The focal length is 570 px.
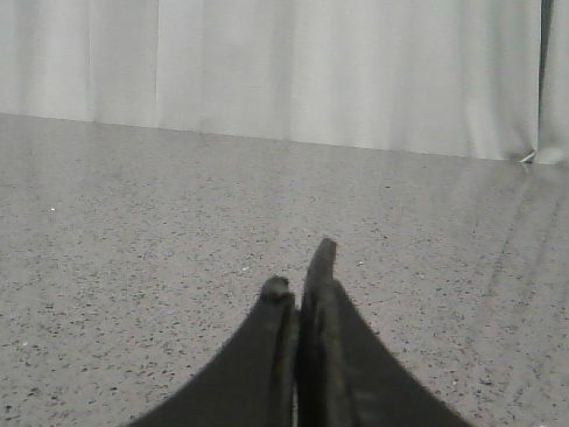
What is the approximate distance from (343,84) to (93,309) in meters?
0.52

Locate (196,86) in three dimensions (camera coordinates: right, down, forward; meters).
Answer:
(-0.118, -0.171, 0.770)

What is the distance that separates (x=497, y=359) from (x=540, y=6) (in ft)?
1.80

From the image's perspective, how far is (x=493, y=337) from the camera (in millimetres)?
336

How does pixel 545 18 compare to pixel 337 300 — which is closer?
pixel 337 300

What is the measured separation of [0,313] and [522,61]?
2.169 feet

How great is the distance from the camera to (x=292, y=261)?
41.5 centimetres

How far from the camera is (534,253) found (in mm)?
466

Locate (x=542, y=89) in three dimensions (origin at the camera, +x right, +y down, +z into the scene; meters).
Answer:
(0.342, -0.164, 0.741)

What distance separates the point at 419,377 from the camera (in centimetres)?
29.5

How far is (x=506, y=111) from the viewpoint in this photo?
754 mm

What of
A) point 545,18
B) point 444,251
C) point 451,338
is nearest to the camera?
point 451,338

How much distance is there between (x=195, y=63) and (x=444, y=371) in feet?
1.89

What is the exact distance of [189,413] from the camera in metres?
0.07

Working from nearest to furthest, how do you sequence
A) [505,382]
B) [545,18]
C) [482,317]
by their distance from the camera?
[505,382]
[482,317]
[545,18]

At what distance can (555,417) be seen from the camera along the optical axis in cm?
27.1

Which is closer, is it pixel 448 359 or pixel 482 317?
pixel 448 359

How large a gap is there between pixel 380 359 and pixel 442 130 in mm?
729

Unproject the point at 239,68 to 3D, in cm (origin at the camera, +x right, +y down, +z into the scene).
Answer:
(-6.0, -19.4, 76.1)

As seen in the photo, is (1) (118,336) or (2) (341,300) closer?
(2) (341,300)

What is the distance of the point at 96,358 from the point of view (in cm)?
29.1

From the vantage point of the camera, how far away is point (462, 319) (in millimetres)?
353

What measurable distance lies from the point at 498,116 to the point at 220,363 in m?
0.75
